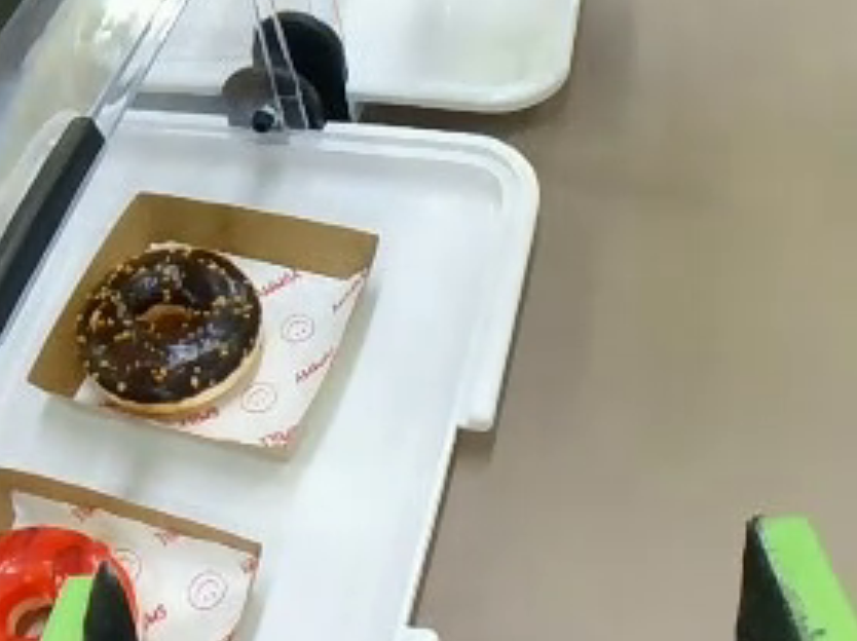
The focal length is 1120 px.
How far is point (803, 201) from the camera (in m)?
0.58
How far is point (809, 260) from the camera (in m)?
0.55
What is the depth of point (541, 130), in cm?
63.8
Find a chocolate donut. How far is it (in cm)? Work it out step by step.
Location: (171, 322)
Edge pixels: (78, 331), (257, 331)
Span in pixels = 257 - 78 = 179 px
Actual span ≈ 8.9 cm
Distance from the camera = focal length * actual span / span in pixels = 1120 * 8.9 / 179 = 55.7 cm
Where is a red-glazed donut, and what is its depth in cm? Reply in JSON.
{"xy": [7, 583], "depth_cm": 45.0}
